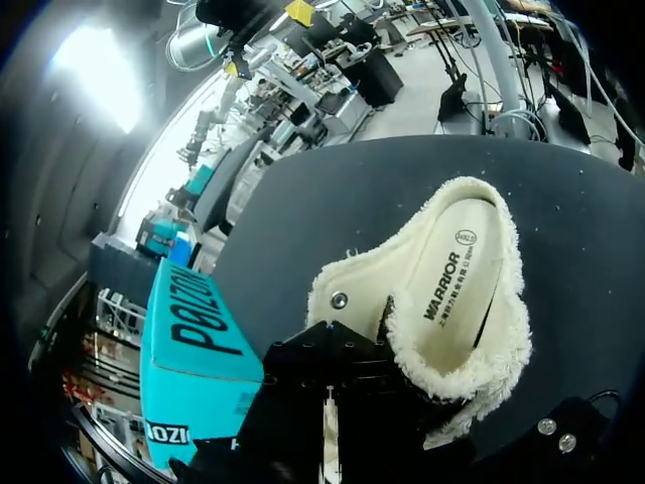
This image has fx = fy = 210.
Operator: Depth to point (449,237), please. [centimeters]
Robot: Point (449,237) sits about 13.7 centimeters away.
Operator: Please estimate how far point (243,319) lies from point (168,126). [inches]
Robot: Looks like 212.1 inches.
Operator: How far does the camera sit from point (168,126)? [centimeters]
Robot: It's about 322.3 centimeters away.
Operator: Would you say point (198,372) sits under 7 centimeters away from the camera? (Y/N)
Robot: N.
